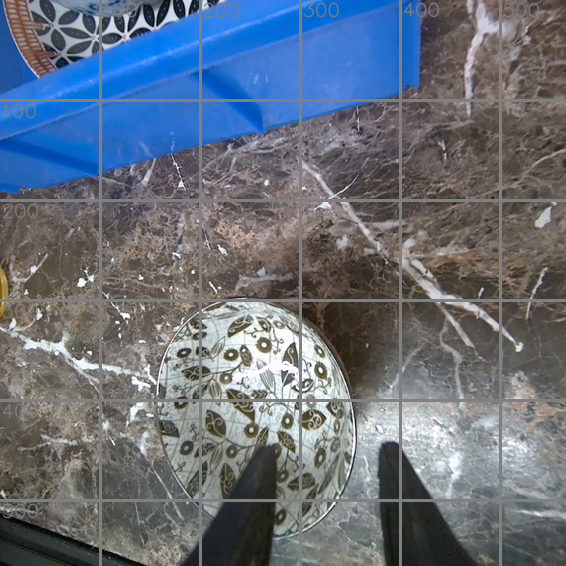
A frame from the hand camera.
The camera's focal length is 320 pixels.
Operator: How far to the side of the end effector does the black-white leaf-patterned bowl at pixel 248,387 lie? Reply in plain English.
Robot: Maybe 0.052 m left.
